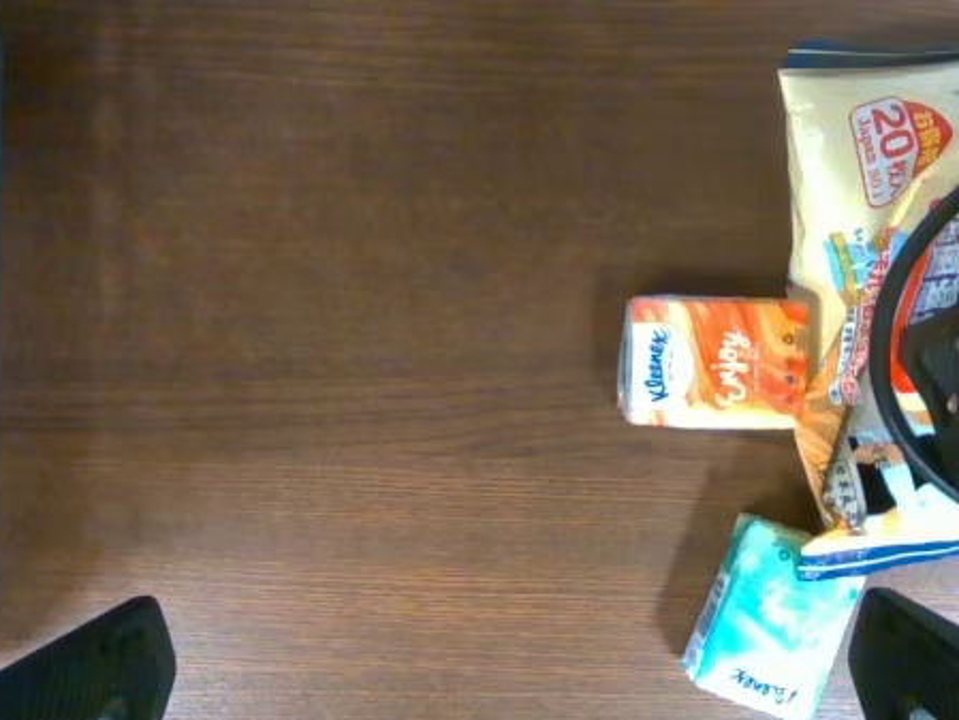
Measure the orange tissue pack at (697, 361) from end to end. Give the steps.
True size ≈ 7.7 cm
Opposite edges: (620, 359), (805, 366)
Size in pixels = sqrt((805 - 620)^2 + (366 - 359)^2) = 185 px
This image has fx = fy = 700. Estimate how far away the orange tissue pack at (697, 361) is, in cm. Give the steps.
Depth = focal length * true size / size in pixels = 700 * 7.7 / 185 = 29.1 cm
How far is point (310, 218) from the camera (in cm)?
31.8
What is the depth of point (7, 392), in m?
0.318
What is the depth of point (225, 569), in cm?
31.6
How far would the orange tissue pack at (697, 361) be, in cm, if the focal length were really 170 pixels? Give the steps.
Depth = focal length * true size / size in pixels = 170 * 7.7 / 185 = 7.1 cm
